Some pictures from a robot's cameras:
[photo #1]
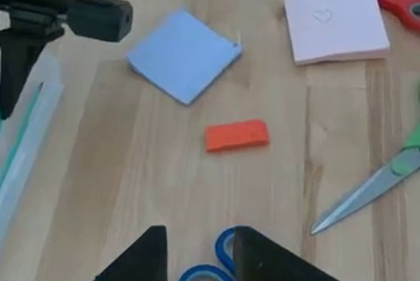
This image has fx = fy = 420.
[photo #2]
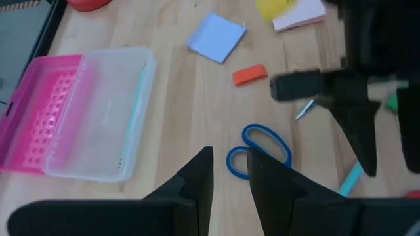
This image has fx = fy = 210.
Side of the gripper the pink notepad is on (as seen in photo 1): right
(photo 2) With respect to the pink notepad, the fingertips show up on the left side of the frame.
